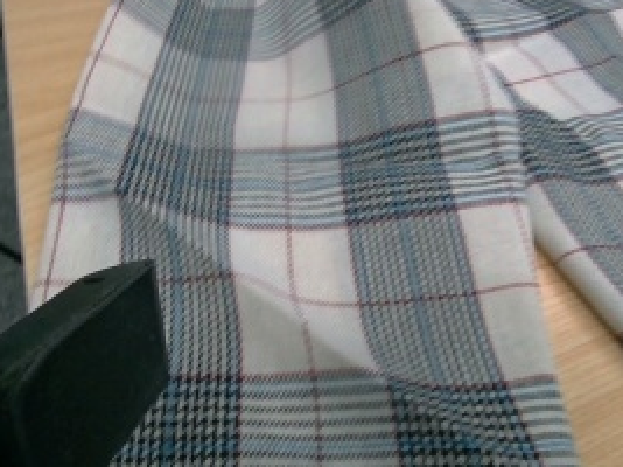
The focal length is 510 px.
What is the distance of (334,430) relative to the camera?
130 millimetres

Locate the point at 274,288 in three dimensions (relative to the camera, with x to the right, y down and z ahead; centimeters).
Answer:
(-1.1, 1.7, 15.7)

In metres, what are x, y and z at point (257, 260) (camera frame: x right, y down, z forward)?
(-0.017, 0.009, 0.164)

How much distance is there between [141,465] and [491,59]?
0.206 meters

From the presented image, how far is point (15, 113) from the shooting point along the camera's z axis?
208mm

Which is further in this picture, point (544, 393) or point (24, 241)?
point (24, 241)

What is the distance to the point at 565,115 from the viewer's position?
0.197m

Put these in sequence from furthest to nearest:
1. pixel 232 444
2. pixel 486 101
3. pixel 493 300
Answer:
pixel 486 101 > pixel 493 300 > pixel 232 444

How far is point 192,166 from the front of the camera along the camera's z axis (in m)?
0.188

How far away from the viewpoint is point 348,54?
20.1 centimetres

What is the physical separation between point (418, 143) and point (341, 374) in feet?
0.287

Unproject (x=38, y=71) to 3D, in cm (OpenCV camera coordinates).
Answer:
(-11.3, -6.7, 22.3)

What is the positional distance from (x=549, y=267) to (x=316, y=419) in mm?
90

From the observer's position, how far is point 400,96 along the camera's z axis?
18.5 centimetres

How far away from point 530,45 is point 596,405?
0.539 feet

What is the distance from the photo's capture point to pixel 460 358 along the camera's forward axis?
142 mm

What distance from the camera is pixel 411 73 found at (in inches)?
7.25

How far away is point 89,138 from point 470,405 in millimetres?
155

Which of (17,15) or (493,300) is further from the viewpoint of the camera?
(17,15)

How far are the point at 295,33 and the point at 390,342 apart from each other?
5.79 inches

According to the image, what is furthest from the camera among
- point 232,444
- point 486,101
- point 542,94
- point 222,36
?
point 222,36

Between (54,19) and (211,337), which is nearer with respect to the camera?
(211,337)

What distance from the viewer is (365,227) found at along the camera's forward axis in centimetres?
16.9
